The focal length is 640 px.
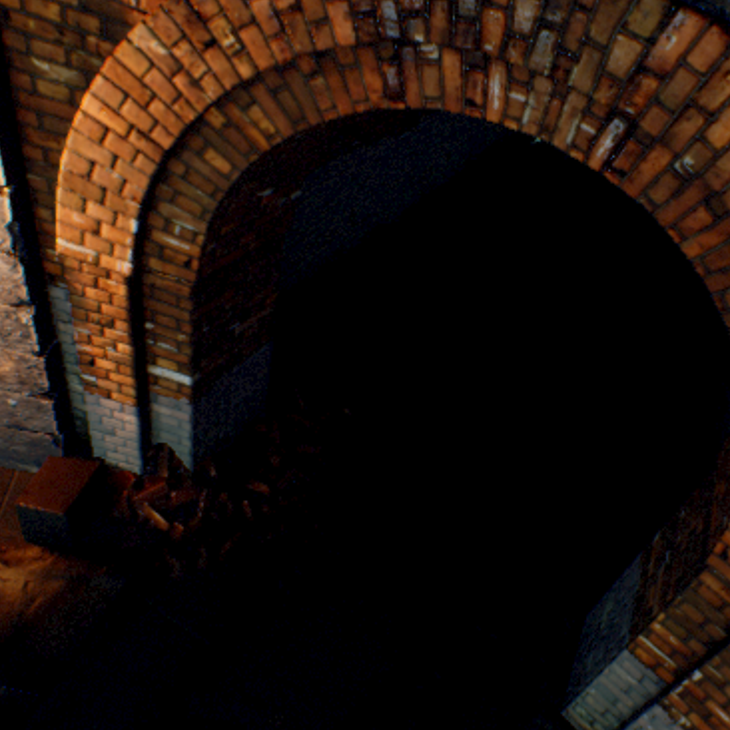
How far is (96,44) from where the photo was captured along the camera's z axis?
312cm

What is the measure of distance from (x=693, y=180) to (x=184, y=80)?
7.21ft

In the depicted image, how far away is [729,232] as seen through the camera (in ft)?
7.39

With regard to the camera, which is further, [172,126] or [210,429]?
[210,429]

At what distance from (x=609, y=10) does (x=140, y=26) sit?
1.93m

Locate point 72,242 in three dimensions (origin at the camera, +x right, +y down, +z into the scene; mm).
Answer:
(-1517, -661, 3723)

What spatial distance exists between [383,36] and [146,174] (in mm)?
1448

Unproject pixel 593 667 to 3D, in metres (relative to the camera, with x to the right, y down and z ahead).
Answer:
(1.58, 2.07, 4.19)

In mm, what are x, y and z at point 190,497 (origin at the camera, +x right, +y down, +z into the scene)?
(-1284, 1015, 5215)

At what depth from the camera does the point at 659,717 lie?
138 inches

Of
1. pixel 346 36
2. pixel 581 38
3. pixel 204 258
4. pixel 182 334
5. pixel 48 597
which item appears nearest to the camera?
pixel 581 38

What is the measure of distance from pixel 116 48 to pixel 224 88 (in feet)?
1.92

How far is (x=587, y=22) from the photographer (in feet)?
6.82

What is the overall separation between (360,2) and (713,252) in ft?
5.49

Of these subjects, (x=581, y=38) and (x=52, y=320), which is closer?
(x=581, y=38)

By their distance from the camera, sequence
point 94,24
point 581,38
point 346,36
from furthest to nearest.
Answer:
point 94,24
point 346,36
point 581,38

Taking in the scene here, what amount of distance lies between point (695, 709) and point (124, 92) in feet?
13.9

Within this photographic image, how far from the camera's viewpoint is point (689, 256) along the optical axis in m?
2.41

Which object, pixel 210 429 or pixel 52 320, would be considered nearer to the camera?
pixel 52 320

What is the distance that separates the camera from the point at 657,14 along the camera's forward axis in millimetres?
1938

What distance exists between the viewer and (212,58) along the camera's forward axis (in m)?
2.84

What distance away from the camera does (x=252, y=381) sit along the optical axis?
17.2 feet

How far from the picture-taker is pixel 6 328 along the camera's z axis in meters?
4.21
